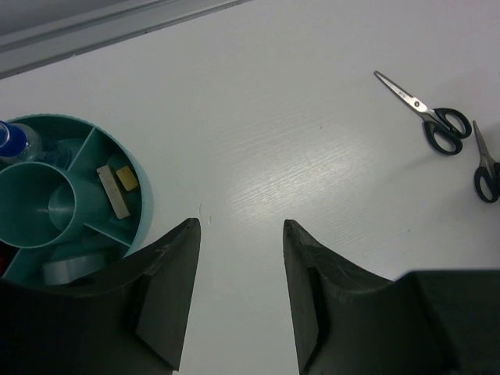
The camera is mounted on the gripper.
> Which edge should a side-to-side scan start from, right or left, if the scissors at pixel (436, 124) is meant to come ahead of the teal organiser cup at pixel (48, 202)?
[A] left
[B] right
B
> With the camera turning leftward, would whatever is at the centre of the current view leave the shot earlier or later than the scissors at pixel (436, 124)?
[A] later
[B] earlier
A
> Scanning upward from the bottom edge of the image, which of the teal organiser cup at pixel (48, 202) or the scissors at pixel (436, 124) do you hit last?
[A] the scissors
[B] the teal organiser cup
A
> Suppose the teal organiser cup at pixel (48, 202) gets nudged to the right in the picture; would it end up more centred?
[A] no
[B] yes
B
> With image rows numbered from the top starting at zero, is the row number of the scissors at pixel (436, 124) smaller than that of the teal organiser cup at pixel (48, 202)?
[A] no
[B] yes
B
